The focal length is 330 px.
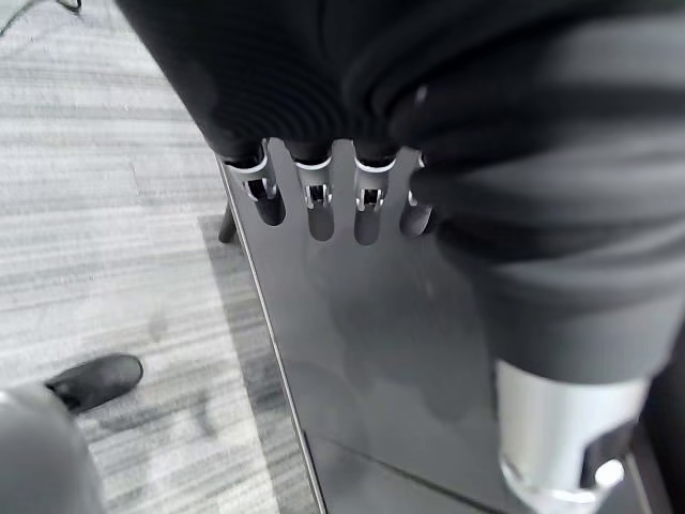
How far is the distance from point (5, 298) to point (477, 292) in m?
0.69

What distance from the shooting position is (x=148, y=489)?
51.6cm

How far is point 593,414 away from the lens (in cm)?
6.1

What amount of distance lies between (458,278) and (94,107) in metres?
0.72

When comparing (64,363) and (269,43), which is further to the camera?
(64,363)

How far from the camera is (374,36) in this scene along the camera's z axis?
0.05 m

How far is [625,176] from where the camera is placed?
0.05 m

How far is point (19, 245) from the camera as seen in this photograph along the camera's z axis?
20.38 inches

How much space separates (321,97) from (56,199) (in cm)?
68.3

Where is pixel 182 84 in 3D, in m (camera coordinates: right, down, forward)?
(-0.036, -0.042, 0.072)

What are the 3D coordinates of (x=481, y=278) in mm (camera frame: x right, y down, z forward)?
(25, 0, 64)

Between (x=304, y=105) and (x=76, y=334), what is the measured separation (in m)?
0.62

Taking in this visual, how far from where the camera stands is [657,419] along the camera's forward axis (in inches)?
5.81

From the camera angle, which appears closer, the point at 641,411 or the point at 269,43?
the point at 269,43

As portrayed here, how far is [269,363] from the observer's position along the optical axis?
63.6 cm

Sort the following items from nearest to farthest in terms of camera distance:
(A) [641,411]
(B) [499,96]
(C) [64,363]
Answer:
(B) [499,96], (A) [641,411], (C) [64,363]

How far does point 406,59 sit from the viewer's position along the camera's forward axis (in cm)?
5.4

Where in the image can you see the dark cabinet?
(364,353)
